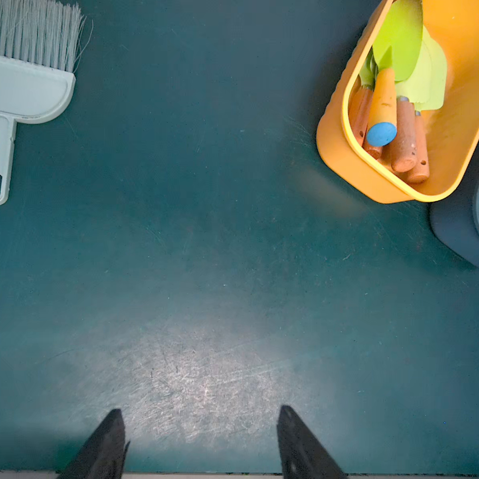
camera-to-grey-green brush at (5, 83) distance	25.5 centimeters
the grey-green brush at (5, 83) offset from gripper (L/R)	18.6 centimeters left
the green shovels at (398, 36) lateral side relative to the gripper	right
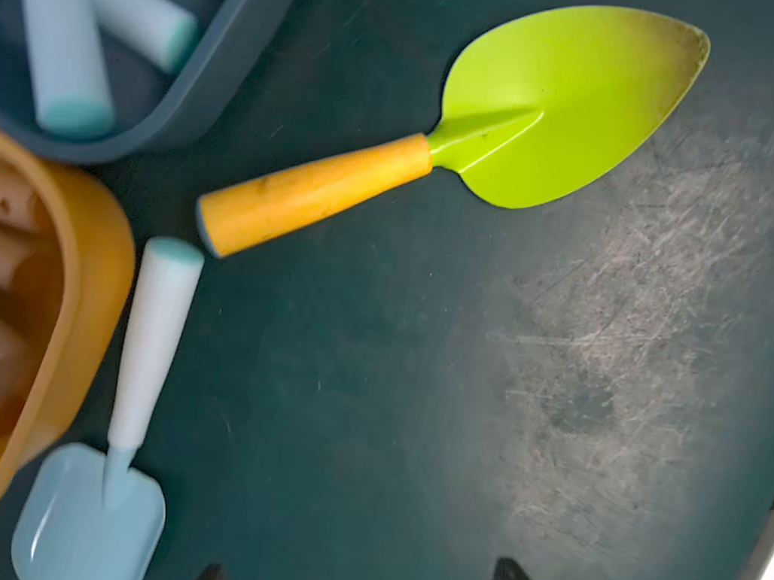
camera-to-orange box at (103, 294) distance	21.1 centimeters
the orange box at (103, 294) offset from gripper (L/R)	10.7 centimeters left
